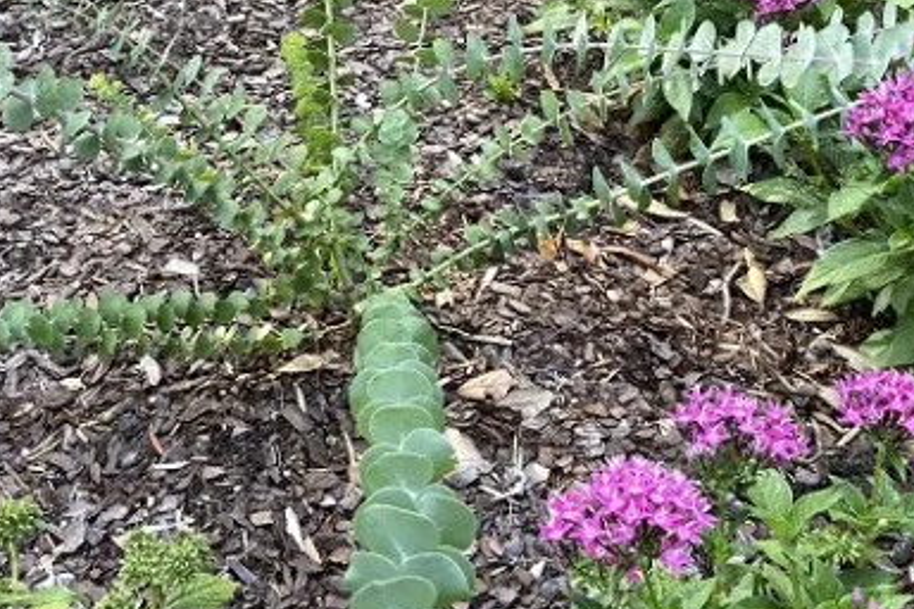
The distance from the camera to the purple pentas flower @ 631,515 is 29.1 inches.
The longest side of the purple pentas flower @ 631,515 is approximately 2.9 inches.
